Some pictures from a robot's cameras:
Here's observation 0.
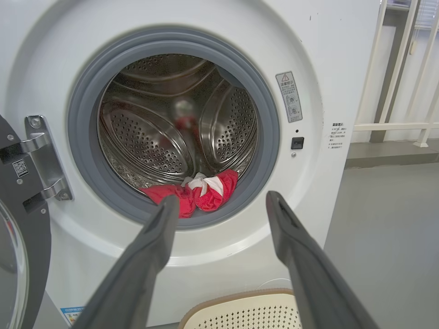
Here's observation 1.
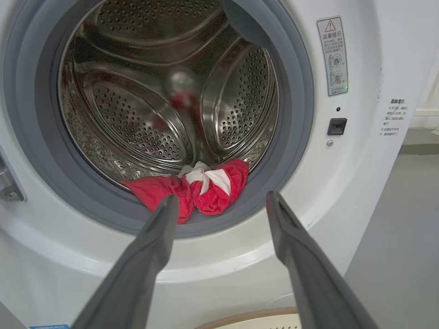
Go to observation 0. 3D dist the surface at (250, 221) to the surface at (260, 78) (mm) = 262
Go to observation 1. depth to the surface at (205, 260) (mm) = 353
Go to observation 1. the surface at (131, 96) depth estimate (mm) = 492
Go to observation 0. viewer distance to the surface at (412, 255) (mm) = 689
